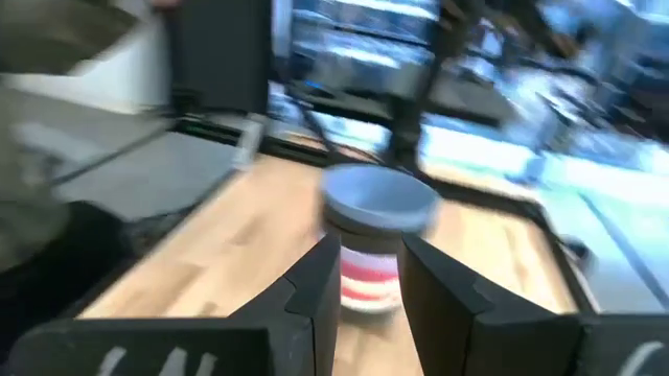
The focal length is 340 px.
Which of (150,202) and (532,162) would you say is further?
(532,162)

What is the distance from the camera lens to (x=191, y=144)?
2751mm

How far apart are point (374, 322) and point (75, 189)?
2.267m

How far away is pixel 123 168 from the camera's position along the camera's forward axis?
229.8 centimetres

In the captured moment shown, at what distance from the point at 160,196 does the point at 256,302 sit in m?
2.325

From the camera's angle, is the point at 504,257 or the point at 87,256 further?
the point at 87,256

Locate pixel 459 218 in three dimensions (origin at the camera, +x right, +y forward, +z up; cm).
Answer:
(27.5, 79.2, -7.0)

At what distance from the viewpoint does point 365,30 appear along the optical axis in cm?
346.5

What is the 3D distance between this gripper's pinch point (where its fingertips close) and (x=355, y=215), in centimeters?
26.4

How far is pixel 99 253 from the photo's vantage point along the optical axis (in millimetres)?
860

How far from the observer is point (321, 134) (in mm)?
856

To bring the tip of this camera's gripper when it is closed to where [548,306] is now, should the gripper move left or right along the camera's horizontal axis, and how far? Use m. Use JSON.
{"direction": "right", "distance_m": 0.352}

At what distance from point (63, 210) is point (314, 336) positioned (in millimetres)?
1004

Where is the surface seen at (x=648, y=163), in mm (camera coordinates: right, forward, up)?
(3259, 3566, 269)

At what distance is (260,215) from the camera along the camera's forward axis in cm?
68.5

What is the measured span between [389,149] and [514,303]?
810 mm

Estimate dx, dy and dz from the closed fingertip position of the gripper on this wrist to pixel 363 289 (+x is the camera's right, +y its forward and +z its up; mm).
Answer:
(16, 310, -107)

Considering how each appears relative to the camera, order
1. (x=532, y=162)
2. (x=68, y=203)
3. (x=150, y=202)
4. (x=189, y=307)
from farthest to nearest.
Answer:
(x=532, y=162)
(x=150, y=202)
(x=68, y=203)
(x=189, y=307)

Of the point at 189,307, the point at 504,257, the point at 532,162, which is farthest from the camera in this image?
the point at 532,162

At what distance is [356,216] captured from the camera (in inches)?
14.65

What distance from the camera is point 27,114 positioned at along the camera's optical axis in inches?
108.15

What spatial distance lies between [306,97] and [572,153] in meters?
3.673

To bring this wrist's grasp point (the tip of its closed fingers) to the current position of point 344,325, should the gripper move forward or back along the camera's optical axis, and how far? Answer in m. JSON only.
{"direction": "forward", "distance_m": 0.386}

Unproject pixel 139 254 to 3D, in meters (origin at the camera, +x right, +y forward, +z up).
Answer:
(-0.318, 0.529, -0.103)

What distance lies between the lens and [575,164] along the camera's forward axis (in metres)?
3.743

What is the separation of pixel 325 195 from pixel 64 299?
30.76 inches

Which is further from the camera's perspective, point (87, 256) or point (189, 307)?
point (87, 256)
